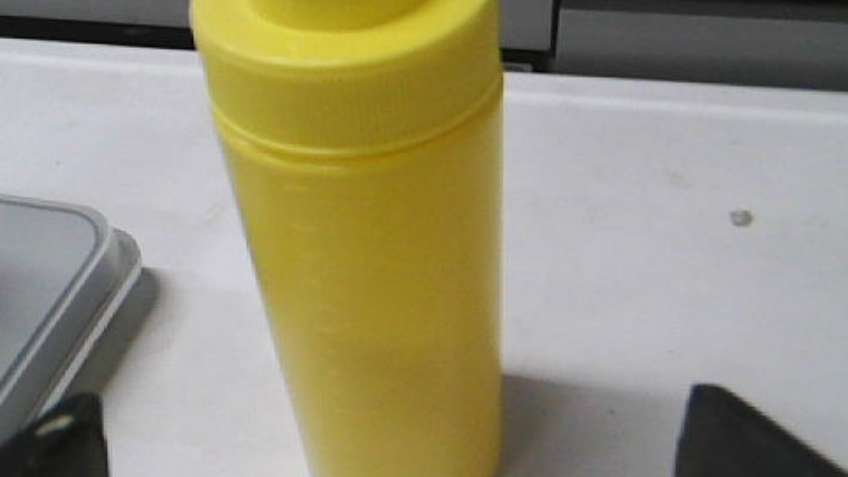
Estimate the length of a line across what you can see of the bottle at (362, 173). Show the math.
Physical size ≈ 5.7 cm
Edge pixels: (238, 204), (500, 140)
Size in the image = sqrt((500 - 238)^2 + (204 - 140)^2) = 270 px
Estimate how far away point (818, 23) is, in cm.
39.4
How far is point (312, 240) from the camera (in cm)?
17.7
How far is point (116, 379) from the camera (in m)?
0.309
